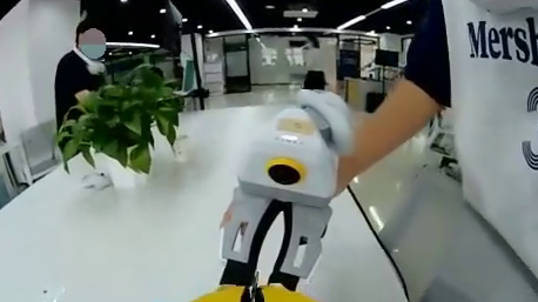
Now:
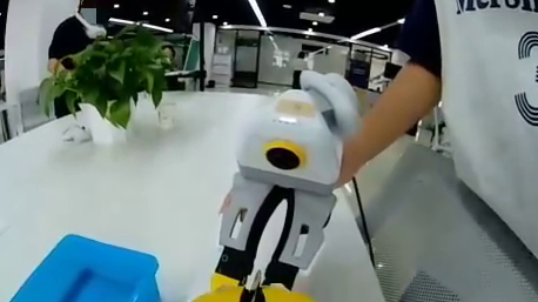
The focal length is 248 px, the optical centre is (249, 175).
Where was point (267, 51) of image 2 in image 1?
[255, 53]
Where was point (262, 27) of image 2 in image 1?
[248, 30]
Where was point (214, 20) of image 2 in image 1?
[199, 30]
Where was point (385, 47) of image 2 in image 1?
[372, 33]
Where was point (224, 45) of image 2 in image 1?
[213, 52]
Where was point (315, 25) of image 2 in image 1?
[300, 21]
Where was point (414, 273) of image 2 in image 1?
[431, 278]
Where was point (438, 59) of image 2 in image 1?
[447, 94]
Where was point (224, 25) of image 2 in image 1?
[210, 33]
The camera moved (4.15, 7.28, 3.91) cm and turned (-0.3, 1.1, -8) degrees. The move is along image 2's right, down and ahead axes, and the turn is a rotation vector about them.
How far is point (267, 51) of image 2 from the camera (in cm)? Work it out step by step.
Same point in image 1: (255, 53)
Lens distortion: too large to triangulate
Estimated depth ≈ 534.0 cm
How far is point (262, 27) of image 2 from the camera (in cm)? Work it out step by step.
Same point in image 1: (248, 30)
Lens distortion: too large to triangulate
Estimated depth ≈ 511.2 cm
